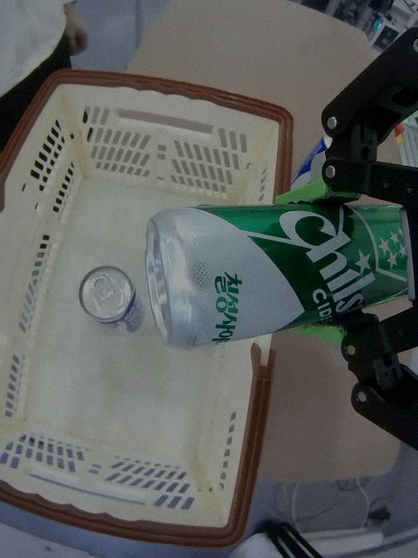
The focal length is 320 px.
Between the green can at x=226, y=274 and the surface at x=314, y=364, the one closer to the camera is the green can at x=226, y=274.
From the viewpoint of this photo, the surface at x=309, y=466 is 38.6 cm away.
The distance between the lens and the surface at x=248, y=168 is 36.9 cm.
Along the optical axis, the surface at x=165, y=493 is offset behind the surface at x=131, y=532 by 8.0 cm.
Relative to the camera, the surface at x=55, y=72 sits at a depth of 24.4 cm.
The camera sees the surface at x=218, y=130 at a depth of 31.0 cm.
